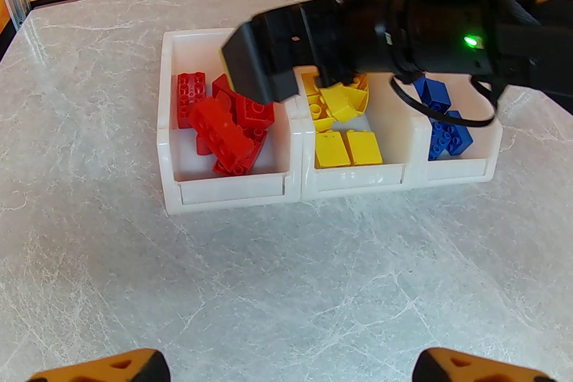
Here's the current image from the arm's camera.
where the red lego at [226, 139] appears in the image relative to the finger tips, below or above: above
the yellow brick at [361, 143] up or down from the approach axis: down
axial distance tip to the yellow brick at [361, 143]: 274 mm
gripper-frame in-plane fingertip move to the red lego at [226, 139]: left: 36 mm; down: 29 mm
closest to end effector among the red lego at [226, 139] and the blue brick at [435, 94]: the red lego
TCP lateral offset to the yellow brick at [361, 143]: right: 97 mm
